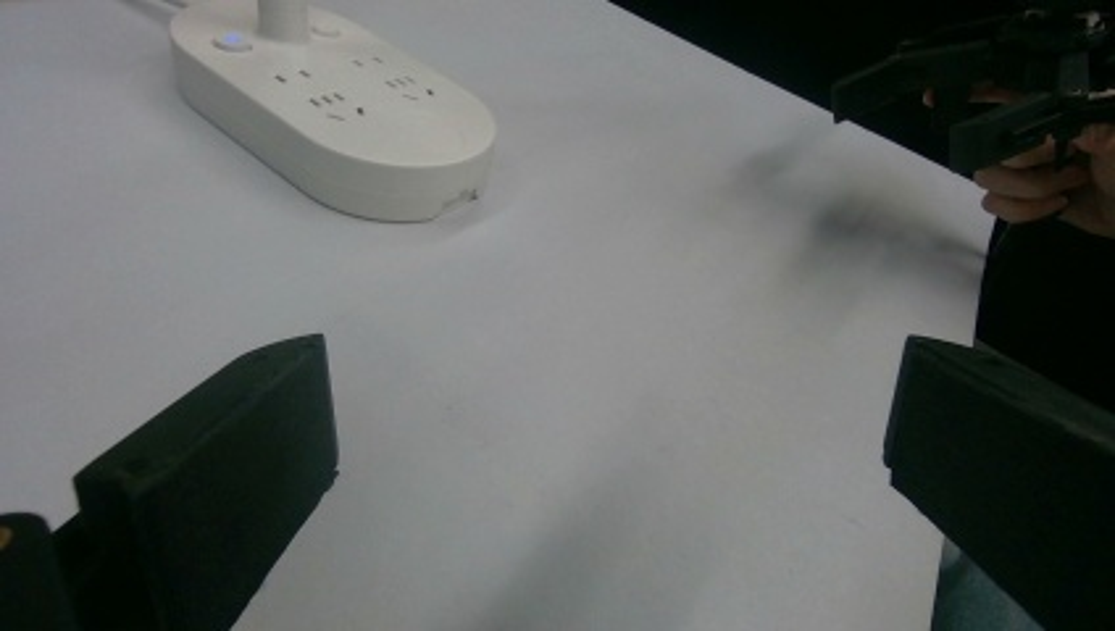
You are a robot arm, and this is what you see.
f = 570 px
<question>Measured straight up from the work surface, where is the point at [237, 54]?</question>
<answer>About 30 mm</answer>
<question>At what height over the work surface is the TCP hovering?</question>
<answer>About 84 mm</answer>
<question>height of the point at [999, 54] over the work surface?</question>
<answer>About 117 mm</answer>
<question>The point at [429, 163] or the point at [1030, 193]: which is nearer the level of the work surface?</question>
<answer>The point at [429, 163]</answer>
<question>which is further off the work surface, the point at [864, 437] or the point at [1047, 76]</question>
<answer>The point at [1047, 76]</answer>
